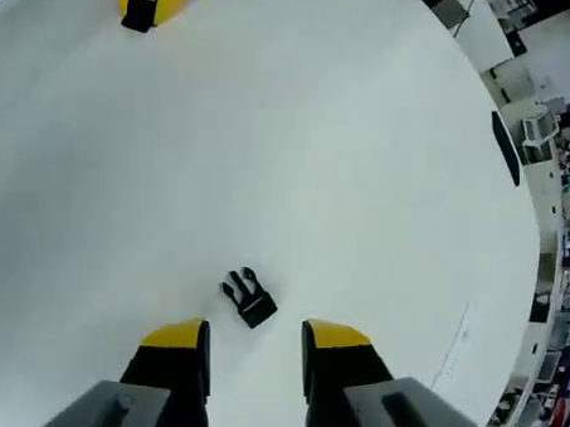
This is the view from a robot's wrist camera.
Query: What's the camera depth reading for the white table at x=296, y=122?
A: 0.072 meters B: 0.157 meters
Result: B
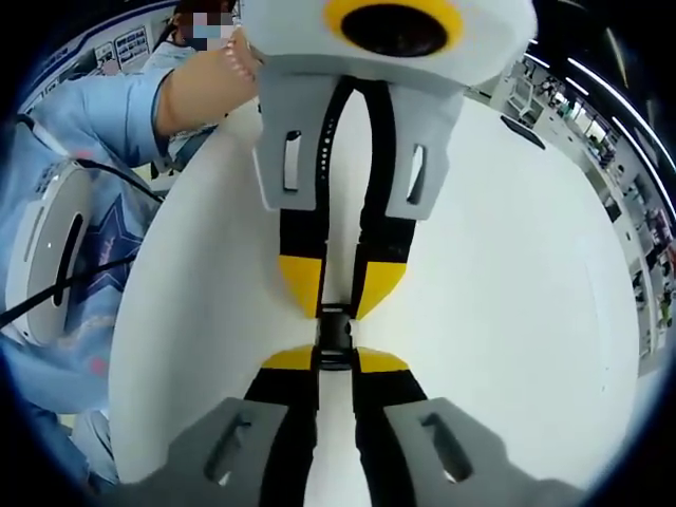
Query: What's the camera depth reading for the buckle at x=335, y=336?
A: 0.354 meters B: 0.122 meters C: 0.174 meters D: 0.248 meters
Result: B
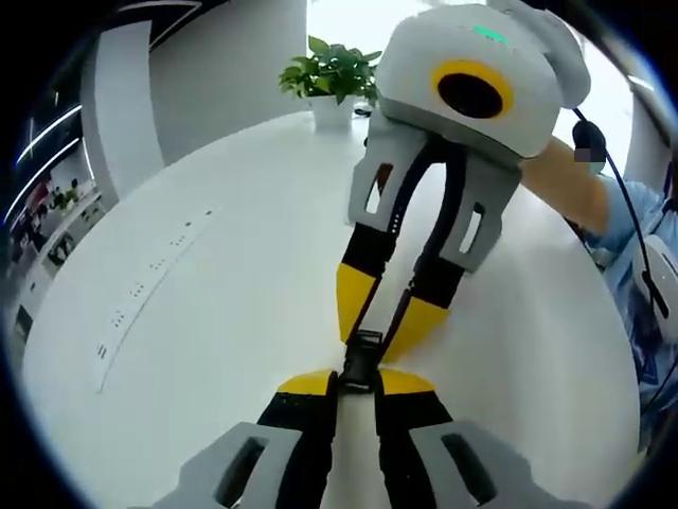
Query: What's the camera depth reading for the black buckle at x=361, y=358?
A: 0.120 meters B: 0.227 meters
Result: A
